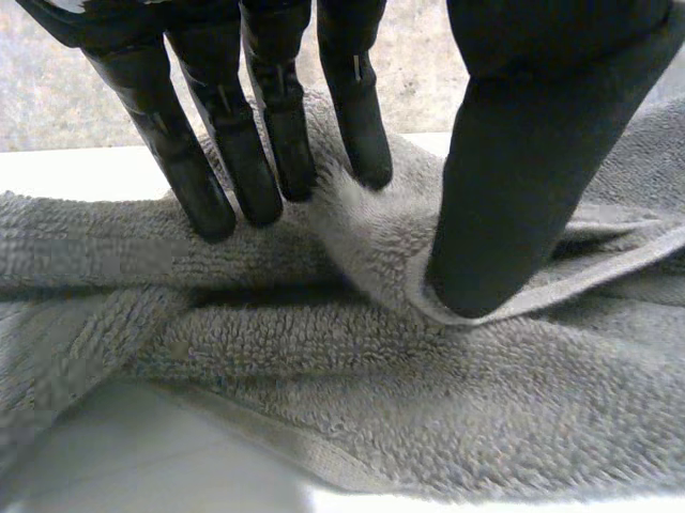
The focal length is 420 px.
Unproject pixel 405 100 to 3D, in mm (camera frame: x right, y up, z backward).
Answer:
(99, 256, -674)

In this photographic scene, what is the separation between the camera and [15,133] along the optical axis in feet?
1.681

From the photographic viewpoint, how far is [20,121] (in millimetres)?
510

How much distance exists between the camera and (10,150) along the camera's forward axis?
20.31 inches

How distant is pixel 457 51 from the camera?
672 mm

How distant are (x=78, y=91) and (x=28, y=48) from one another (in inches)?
2.42

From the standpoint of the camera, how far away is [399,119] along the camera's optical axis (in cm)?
68.3

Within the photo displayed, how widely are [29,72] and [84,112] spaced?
6.6cm

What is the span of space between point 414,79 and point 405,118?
6.0 cm

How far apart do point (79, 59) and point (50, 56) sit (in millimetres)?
30

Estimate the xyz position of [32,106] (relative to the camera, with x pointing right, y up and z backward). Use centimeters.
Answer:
(-37.9, 18.8, -50.8)

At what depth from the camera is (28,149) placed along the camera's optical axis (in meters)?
0.522

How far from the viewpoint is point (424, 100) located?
686mm

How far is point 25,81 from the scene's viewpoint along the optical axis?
496 mm

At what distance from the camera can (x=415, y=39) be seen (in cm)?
63.9

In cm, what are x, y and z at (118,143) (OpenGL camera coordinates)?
(-30.0, 15.5, -55.5)
